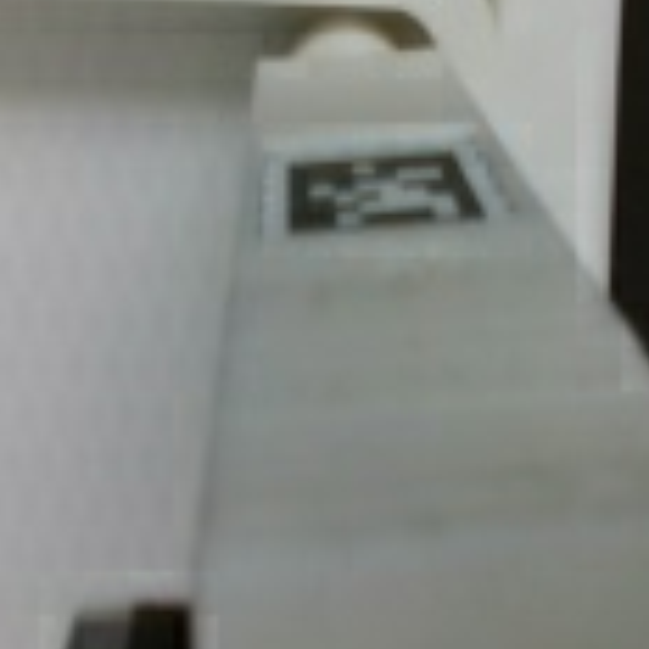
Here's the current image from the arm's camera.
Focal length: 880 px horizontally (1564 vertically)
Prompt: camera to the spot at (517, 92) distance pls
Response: Maybe 149 mm.

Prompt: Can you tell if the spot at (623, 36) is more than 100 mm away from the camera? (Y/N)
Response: Y.

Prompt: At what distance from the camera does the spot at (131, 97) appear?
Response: Close to 175 mm.

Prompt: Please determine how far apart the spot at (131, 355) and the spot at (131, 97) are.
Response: I get 30 mm.

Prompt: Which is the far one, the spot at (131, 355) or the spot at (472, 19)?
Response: The spot at (131, 355) lies farther out.

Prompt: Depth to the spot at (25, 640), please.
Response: Approximately 193 mm.

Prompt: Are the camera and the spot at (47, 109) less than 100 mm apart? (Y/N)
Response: N.

